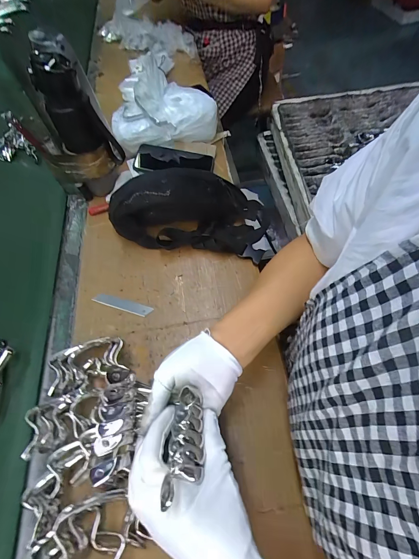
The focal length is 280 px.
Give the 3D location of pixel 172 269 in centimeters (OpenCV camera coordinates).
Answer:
(-6.6, -1.8, 50.1)

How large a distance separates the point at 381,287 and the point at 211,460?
0.20m

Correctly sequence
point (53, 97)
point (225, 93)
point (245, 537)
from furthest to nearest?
point (225, 93) → point (53, 97) → point (245, 537)

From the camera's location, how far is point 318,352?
0.806ft

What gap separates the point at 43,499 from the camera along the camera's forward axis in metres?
0.31

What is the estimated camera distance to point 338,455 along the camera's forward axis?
22.1cm

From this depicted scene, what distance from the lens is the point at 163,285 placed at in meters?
0.48

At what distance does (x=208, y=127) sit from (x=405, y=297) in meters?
0.58

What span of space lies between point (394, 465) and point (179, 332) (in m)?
0.31

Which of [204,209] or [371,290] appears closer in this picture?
[371,290]

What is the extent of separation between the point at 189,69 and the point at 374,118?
58.2 cm

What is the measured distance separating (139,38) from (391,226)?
1144 mm

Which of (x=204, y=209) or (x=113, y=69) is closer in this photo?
(x=204, y=209)

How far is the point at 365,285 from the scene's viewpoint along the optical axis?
0.682 ft

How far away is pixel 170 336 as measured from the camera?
1.433 feet

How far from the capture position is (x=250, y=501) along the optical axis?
32.9cm

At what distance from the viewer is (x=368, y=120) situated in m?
0.85

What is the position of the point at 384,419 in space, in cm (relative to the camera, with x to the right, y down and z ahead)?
(11.5, 9.2, 18.6)

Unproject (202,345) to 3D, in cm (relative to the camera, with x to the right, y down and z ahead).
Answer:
(-0.8, 7.1, 30.3)

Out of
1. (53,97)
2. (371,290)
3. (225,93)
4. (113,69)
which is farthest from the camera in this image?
(113,69)

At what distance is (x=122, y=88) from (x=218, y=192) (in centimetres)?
49.4

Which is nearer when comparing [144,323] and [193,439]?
[193,439]

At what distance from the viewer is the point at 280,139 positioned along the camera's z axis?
2.674 ft
